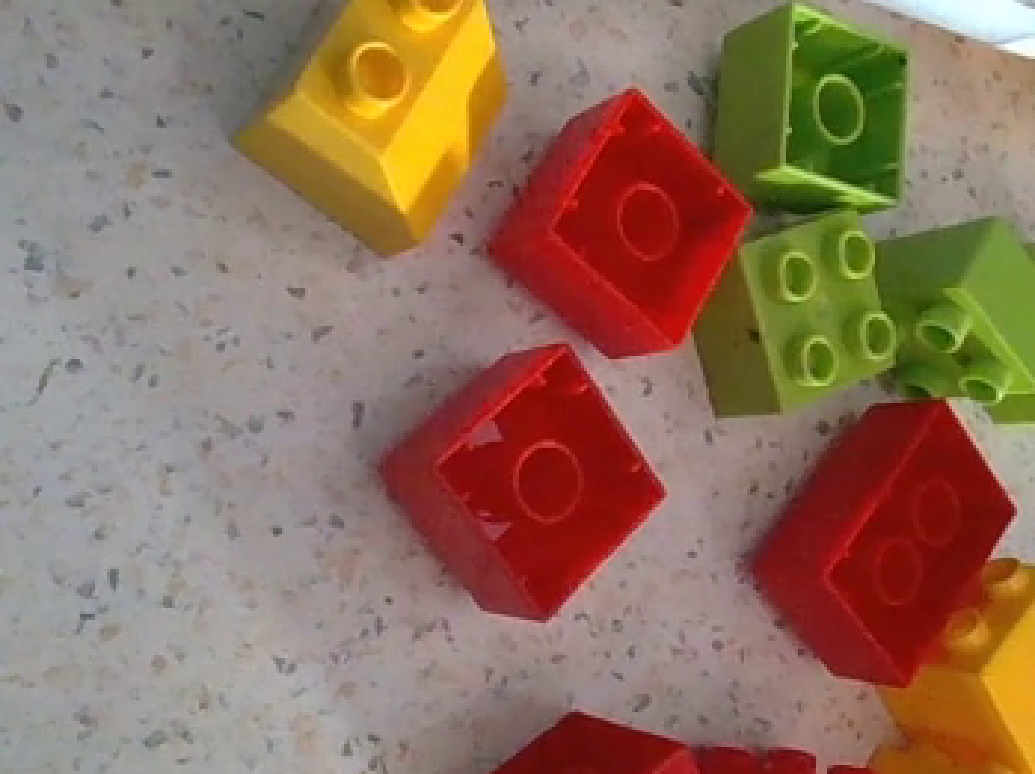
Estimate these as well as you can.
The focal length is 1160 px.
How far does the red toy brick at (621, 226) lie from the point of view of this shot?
19.0 centimeters
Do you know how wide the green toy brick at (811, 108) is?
3.7 centimeters
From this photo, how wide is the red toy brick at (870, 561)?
3.7 centimeters
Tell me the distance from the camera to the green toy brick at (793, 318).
21.1 centimeters
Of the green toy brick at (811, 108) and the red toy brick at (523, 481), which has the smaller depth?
the red toy brick
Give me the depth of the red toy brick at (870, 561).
21.6 centimeters
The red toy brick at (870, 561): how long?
5.3 centimeters
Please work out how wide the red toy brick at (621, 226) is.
3.6 centimeters
